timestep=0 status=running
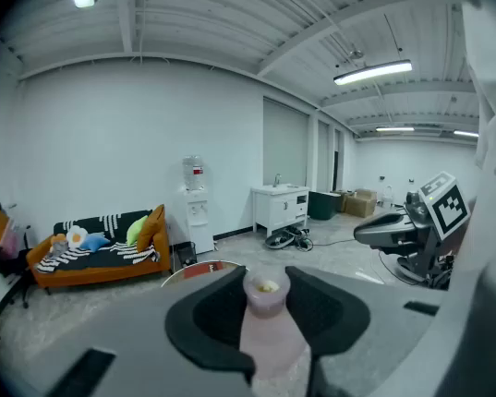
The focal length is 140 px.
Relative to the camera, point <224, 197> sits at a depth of 2.24 m.
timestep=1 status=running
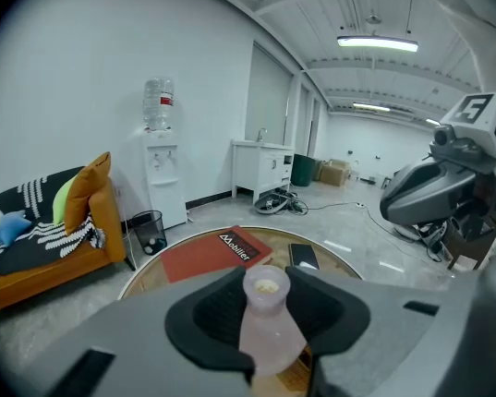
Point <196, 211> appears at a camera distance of 1.65 m.
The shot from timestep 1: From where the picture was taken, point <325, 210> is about 1.81 m away.
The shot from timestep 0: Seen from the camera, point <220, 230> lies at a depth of 2.28 m.
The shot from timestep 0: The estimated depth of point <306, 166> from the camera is 3.44 m.
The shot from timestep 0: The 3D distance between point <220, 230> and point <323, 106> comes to 3.79 m.
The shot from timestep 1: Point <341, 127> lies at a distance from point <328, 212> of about 5.27 m.
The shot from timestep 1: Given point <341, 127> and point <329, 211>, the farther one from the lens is point <341, 127>.
